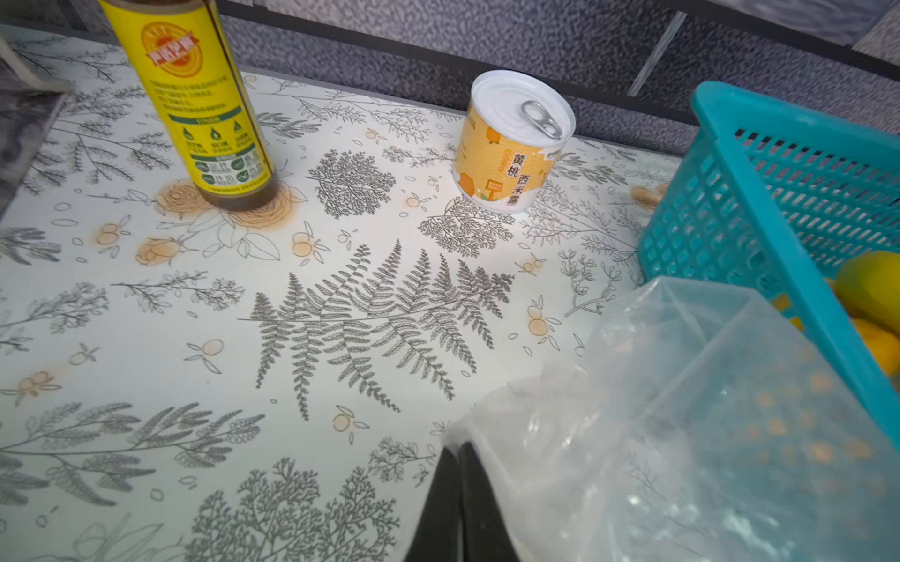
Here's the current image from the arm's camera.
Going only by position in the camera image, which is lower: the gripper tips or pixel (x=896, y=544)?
In the camera image, pixel (x=896, y=544) appears lower than the gripper tips.

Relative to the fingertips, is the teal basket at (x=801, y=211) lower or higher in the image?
The teal basket at (x=801, y=211) is higher in the image.

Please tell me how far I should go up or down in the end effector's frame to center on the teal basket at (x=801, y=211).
Go 2.1 centimetres up.

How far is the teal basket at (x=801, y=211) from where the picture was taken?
24.6 centimetres.

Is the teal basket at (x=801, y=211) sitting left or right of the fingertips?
Hmm, right.

